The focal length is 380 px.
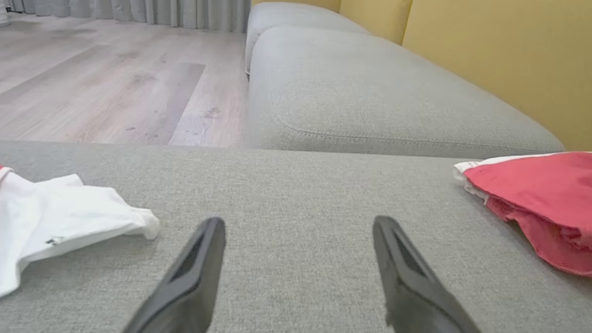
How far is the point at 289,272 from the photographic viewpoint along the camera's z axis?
217 millimetres

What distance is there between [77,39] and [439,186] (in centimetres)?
283.4

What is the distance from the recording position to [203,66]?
2.25 metres

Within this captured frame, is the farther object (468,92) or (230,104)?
(230,104)

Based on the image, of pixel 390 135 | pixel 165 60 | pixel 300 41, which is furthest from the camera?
pixel 165 60

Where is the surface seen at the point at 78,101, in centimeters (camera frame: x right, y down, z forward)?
(-87.1, -26.1, 151.5)

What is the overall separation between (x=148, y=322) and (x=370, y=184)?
0.926ft

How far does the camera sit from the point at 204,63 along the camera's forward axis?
2281 mm

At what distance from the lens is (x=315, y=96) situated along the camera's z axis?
672 mm

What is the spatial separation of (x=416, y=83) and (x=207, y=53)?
205.0cm

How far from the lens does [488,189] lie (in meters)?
0.30

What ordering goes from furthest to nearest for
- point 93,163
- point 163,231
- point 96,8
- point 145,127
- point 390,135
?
point 96,8, point 145,127, point 390,135, point 93,163, point 163,231

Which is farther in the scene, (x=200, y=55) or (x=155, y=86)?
(x=200, y=55)

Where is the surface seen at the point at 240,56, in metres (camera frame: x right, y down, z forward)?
(-0.378, -0.744, 2.605)

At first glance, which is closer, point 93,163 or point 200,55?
point 93,163

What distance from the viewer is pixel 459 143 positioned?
0.61m

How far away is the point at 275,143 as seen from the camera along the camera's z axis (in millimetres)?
601

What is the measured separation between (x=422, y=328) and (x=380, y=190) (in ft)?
0.83

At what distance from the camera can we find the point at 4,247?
0.20 meters

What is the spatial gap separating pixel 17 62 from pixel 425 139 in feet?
7.03

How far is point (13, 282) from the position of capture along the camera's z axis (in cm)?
18.2

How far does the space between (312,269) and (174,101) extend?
61.20 inches

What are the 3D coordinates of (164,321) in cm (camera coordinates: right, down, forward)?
(-2.5, 2.9, 6.9)
